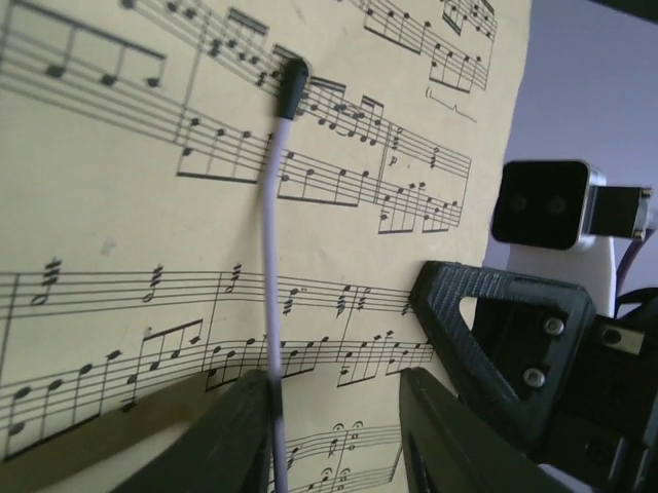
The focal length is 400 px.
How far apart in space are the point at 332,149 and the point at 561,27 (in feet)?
1.835

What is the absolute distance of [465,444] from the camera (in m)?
0.058

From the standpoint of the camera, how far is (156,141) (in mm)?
66

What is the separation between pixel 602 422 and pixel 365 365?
91mm

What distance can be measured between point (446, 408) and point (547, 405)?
0.094 metres

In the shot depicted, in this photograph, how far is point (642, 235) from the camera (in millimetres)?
162

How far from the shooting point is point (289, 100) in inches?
3.09

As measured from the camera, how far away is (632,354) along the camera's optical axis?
14.2 cm

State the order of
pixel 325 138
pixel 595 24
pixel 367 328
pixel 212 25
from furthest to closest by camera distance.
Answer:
pixel 595 24
pixel 367 328
pixel 325 138
pixel 212 25

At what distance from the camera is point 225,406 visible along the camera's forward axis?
0.072 meters

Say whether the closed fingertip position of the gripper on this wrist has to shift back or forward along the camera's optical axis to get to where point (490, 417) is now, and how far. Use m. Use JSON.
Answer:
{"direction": "forward", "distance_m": 0.045}

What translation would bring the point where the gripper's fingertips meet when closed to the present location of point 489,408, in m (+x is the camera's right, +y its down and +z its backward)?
(0.053, 0.021, -0.041)

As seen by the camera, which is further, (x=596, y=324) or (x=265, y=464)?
(x=596, y=324)

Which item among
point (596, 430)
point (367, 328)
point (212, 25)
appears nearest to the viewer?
point (212, 25)

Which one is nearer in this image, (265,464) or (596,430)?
(265,464)

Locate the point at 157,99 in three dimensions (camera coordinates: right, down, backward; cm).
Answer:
(-2.8, -2.4, -6.4)

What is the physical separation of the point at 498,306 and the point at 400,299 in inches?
2.43

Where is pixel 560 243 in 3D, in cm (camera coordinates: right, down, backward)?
(10.1, -0.2, -17.4)

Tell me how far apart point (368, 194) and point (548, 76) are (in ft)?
1.746

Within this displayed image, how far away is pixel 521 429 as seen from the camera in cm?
13.5

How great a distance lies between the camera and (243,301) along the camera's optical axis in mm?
84

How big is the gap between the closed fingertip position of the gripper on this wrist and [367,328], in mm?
21

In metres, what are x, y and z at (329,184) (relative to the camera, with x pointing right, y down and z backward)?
(0.000, -0.014, -0.092)

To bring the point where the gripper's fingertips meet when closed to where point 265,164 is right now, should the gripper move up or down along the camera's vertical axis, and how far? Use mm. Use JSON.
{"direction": "up", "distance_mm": 50}

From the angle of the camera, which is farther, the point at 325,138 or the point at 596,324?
the point at 596,324

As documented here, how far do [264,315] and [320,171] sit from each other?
0.034 metres

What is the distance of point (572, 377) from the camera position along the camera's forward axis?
0.485 ft
